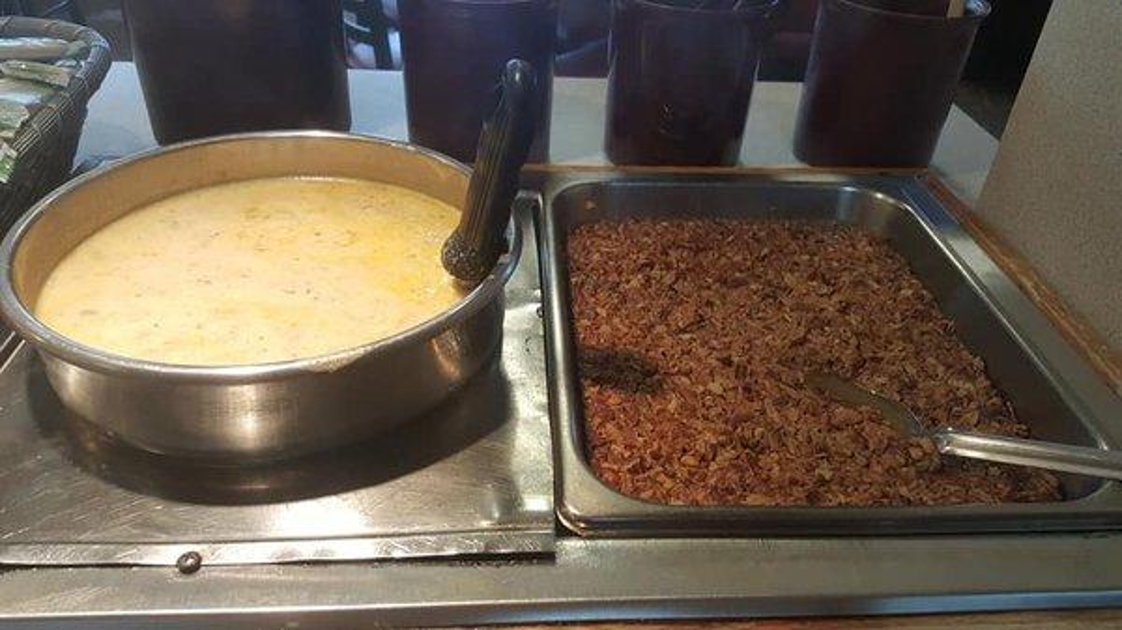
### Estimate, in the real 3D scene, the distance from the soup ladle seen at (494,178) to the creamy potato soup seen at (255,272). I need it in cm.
19.4 centimeters

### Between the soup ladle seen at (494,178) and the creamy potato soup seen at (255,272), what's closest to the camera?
The soup ladle

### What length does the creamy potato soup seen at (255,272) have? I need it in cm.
25.8 centimeters

